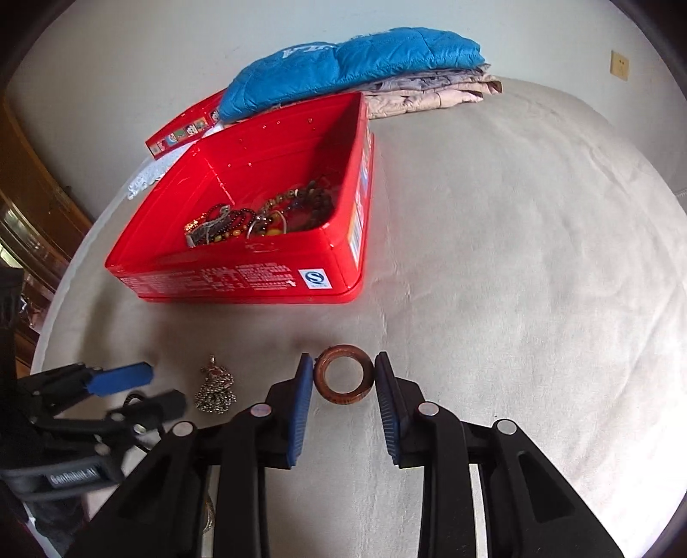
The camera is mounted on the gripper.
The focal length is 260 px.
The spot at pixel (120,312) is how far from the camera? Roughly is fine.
24 centimeters

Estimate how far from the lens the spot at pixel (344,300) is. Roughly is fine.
17 centimeters

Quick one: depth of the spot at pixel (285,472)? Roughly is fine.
12 centimeters

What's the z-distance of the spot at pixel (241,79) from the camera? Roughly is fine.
36 centimeters

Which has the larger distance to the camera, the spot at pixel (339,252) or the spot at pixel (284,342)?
the spot at pixel (284,342)

